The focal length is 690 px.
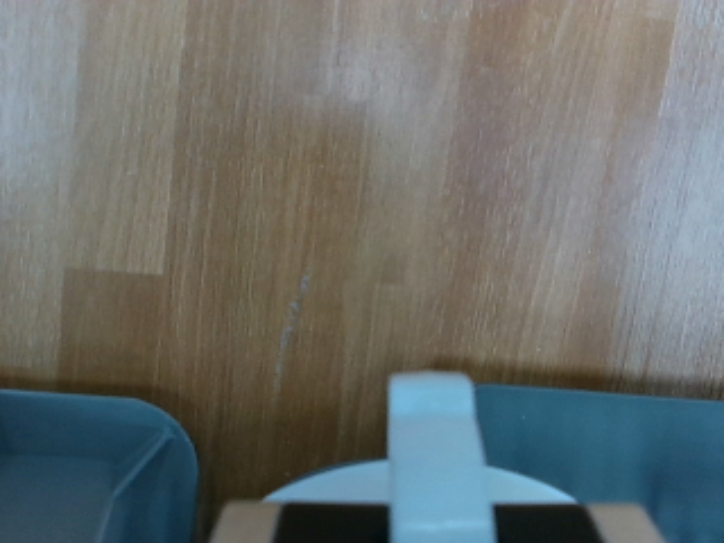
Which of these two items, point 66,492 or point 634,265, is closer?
point 66,492

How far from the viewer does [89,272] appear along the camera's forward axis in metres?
0.202

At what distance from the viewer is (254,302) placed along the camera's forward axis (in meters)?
0.212

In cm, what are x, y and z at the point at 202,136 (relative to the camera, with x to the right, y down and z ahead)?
(-4.9, -3.9, 20.0)

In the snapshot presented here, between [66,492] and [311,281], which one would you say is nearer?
[66,492]

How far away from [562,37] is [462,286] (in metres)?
0.082

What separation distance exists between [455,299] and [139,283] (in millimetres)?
97

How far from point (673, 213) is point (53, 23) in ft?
0.640

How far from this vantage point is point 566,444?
217mm

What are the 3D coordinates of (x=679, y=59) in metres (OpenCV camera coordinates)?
(0.096, -0.066, 0.219)

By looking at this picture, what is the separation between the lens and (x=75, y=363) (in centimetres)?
20.6

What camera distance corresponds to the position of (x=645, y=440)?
0.724ft

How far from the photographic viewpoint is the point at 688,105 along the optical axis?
0.223 m

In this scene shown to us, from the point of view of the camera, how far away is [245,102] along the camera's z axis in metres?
0.200

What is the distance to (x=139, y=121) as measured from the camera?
0.197 m

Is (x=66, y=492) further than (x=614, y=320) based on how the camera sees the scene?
No

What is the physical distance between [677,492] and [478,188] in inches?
4.64
